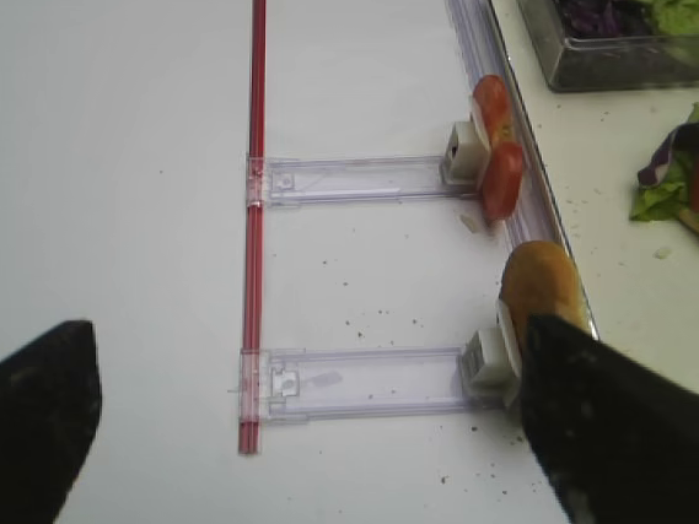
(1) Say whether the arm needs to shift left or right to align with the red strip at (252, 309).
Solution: Pretty sure it's left.
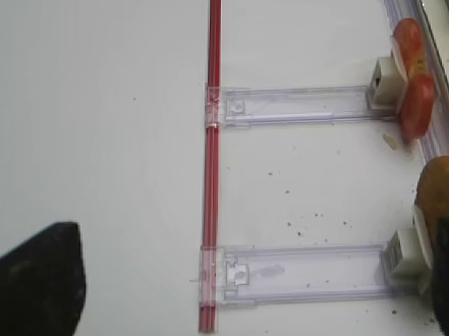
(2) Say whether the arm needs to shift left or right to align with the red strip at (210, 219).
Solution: Pretty sure it's left.
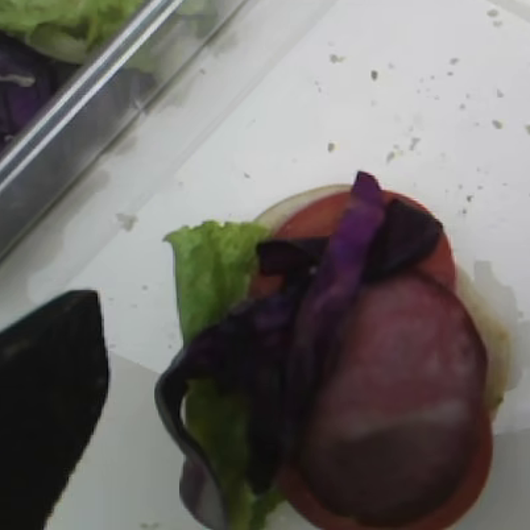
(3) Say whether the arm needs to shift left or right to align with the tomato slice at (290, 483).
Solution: Pretty sure it's left.
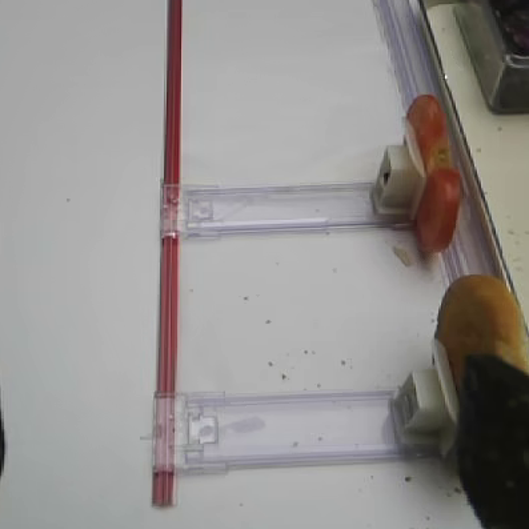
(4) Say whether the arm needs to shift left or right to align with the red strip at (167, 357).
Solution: Pretty sure it's left.
